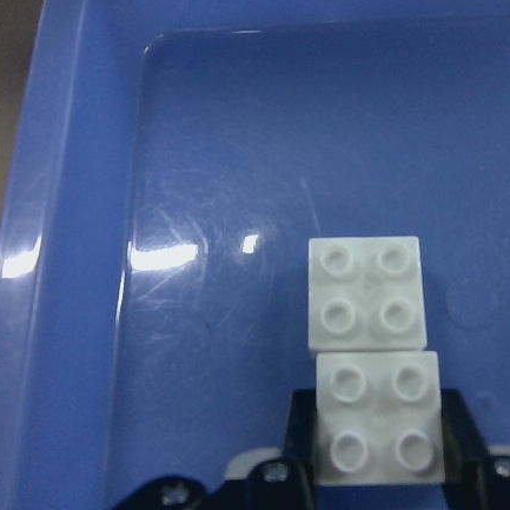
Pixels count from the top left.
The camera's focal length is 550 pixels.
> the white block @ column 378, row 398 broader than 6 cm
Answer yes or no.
No.
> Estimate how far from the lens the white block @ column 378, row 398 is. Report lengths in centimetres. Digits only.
13.7
